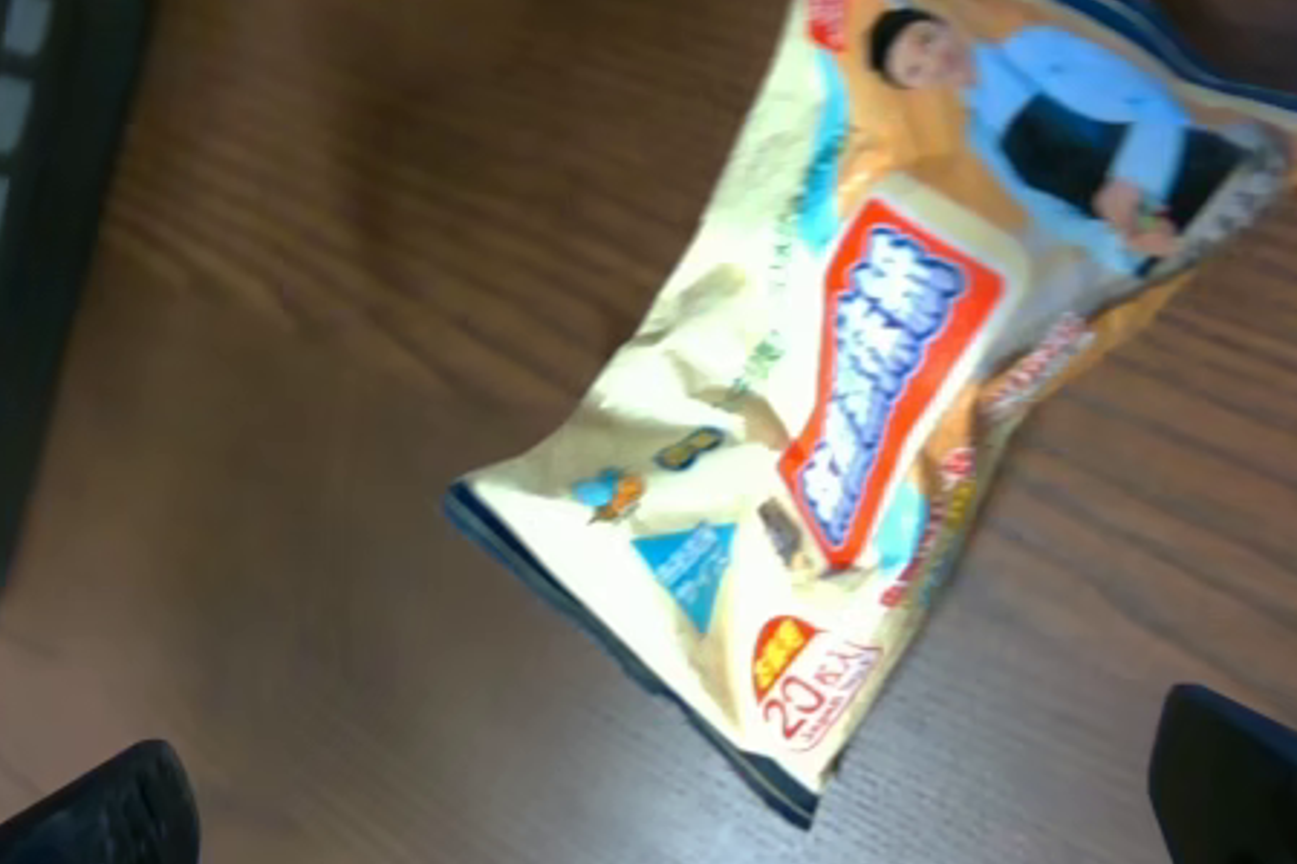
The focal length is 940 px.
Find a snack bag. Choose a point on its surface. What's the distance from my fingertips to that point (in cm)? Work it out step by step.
Where the fingertips would meet: at (642, 800), depth ≈ 9.5 cm
Snack bag: at (995, 169), depth ≈ 19.3 cm
Ahead = object depth - fingertip depth = 19.3 - 9.5 = 9.8 cm
Right of the fingertips ≈ 7.3 cm
Down from the fingertips ≈ -9.4 cm
Straight-line distance = √(ahead² + right² + down²) = √(9.8² + 7.3² + (-9.4)²) = 15.4 cm
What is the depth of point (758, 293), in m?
0.247
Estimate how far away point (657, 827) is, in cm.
29.7
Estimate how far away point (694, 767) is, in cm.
29.1
